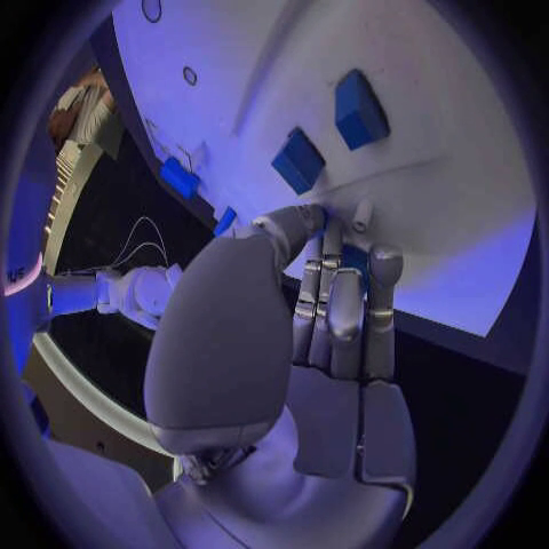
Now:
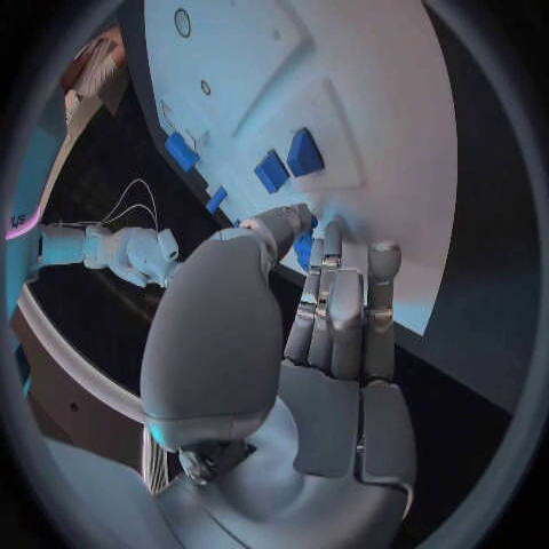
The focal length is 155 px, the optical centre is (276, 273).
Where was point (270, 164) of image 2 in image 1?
[295, 148]
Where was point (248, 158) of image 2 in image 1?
[261, 154]
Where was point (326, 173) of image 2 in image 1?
[389, 142]
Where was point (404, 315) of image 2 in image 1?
[465, 316]
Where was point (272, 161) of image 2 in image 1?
[298, 144]
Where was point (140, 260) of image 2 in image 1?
[150, 301]
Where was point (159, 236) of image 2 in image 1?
[167, 273]
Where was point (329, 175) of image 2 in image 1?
[393, 146]
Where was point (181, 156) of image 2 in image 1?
[179, 182]
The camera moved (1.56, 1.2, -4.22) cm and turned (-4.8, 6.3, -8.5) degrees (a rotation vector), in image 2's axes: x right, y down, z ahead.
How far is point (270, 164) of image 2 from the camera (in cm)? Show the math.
Match in image 1: (295, 148)
Lens distortion: too large to triangulate
Depth by eye ≈ 10.3 cm
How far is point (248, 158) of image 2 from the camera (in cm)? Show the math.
Match in image 1: (261, 154)
Lens distortion: too large to triangulate
Depth by eye ≈ 13.8 cm
